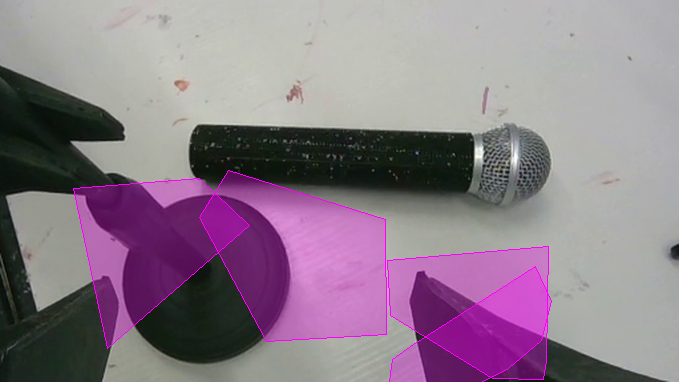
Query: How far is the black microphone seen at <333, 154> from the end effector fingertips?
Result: approximately 20.0 centimeters
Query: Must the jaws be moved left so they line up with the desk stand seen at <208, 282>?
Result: yes
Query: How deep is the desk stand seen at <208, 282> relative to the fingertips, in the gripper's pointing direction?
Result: approximately 10.6 centimeters
